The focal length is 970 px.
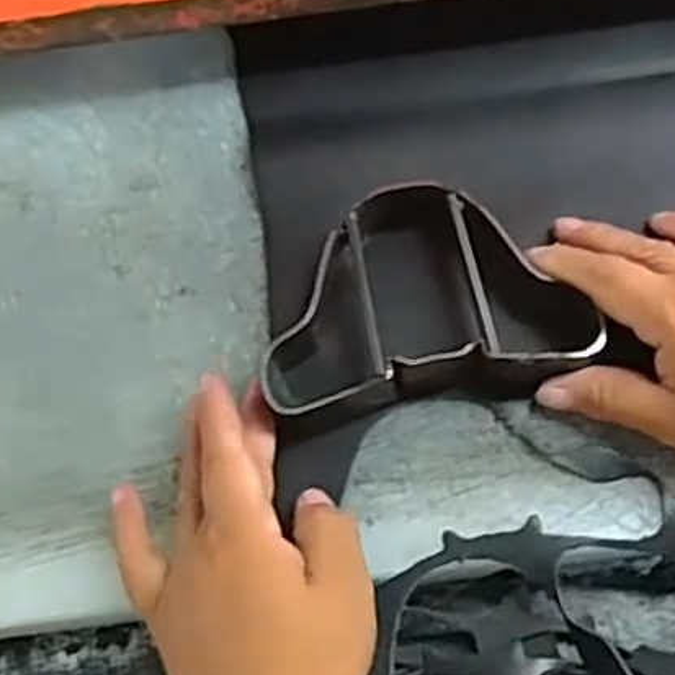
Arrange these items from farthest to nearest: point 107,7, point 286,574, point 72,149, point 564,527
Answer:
1. point 72,149
2. point 107,7
3. point 564,527
4. point 286,574

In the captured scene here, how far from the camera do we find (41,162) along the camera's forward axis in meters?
0.491

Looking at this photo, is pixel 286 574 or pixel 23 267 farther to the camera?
pixel 23 267

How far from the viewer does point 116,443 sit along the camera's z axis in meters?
0.437

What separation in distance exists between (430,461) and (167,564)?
0.376 feet

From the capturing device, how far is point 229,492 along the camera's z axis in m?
0.372

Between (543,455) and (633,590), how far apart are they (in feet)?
0.243

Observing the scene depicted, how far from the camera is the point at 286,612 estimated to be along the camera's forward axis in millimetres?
346

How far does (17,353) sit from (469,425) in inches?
8.21

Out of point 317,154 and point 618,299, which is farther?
point 317,154

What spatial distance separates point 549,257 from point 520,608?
14.7 centimetres

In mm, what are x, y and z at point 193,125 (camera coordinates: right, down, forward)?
(-71, -107, 493)

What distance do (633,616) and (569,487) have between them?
0.066 metres

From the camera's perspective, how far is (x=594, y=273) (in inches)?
15.14

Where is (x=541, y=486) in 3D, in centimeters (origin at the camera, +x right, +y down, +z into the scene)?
(8.6, 6.3, 40.3)

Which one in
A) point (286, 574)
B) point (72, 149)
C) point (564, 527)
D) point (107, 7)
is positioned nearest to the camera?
point (286, 574)

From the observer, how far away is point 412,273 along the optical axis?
0.444 meters

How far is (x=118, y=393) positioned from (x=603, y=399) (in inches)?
8.42

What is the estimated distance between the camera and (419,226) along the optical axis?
17.83 inches

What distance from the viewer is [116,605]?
1.316ft

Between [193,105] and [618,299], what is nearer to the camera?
[618,299]

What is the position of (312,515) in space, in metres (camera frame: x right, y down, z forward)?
(-0.009, 0.070, 0.385)

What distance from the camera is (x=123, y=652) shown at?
1.430ft
